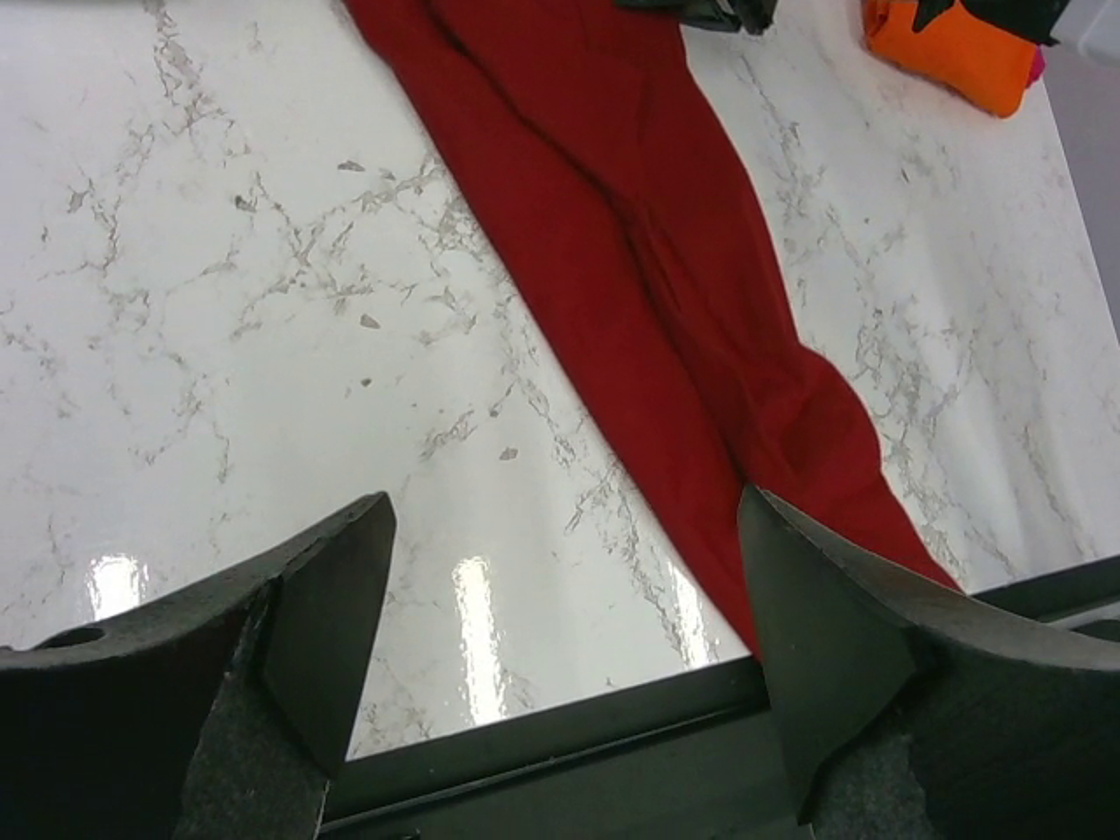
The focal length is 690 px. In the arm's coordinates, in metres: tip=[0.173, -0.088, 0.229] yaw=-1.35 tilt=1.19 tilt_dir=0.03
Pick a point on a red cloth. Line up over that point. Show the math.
Red cloth: pixel (585, 147)
Where the gripper would land: (377, 565)
Error right in the picture ≈ 0.107 m
Error up in the picture ≈ 0.264 m
Picture right, in the arm's axes = (cos(yaw), sin(yaw)) = (cos(-1.35), sin(-1.35)) = (0.219, -0.976)
Picture up, in the arm's axes = (-sin(yaw), cos(yaw)) = (0.976, 0.219)
Move = error right × picture right + error up × picture up = 0.107 × (0.219, -0.976) + 0.264 × (0.976, 0.219) = (0.281, -0.047) m
New position = tip + move = (0.173, -0.088) + (0.281, -0.047) = (0.454, -0.135) m
Length of the move = √(0.281² + (-0.047)²) = 0.285 m
Lined up before moving (within 0.02 m)? 0.285 ≥ 0.02, so no
